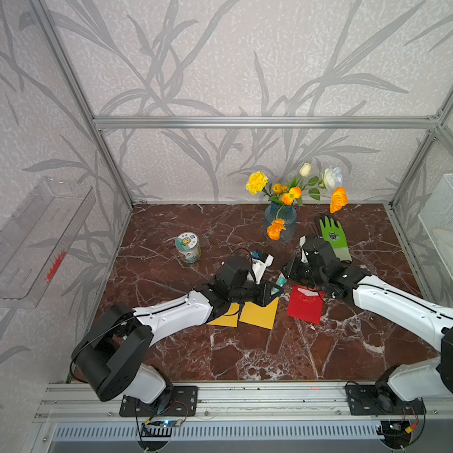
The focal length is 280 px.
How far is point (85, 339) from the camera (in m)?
0.459
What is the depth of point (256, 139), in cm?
104.2
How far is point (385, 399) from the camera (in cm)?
65.2
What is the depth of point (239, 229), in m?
1.148
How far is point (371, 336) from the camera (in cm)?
86.8
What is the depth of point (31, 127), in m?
0.724
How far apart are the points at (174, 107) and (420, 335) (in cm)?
93.2
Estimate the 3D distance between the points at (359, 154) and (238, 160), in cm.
48.0
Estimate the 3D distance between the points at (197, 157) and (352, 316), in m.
0.803
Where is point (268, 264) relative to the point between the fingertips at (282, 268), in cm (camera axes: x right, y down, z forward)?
-4.8, -2.1, -7.6
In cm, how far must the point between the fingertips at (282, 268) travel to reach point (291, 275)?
10.9
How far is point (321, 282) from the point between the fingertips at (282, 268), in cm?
19.2
